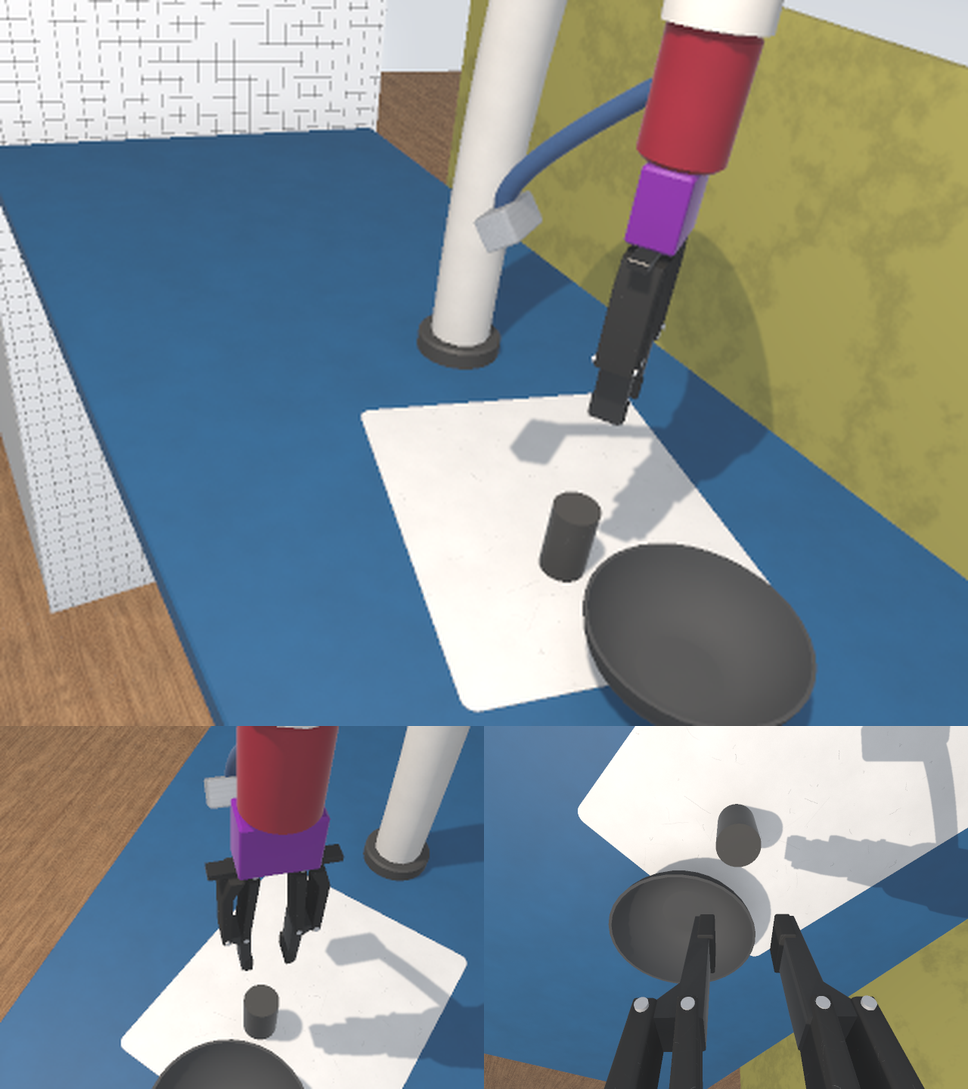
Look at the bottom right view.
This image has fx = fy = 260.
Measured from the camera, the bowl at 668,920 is 33.0 cm away.
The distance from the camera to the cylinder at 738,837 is 20.6 cm.
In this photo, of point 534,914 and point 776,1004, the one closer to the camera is point 534,914.
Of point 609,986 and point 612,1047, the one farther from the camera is point 612,1047.
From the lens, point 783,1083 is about 69.6 cm away.
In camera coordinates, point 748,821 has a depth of 21.2 cm.
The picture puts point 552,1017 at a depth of 46.7 cm.
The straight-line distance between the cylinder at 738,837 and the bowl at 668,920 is 16.6 cm.
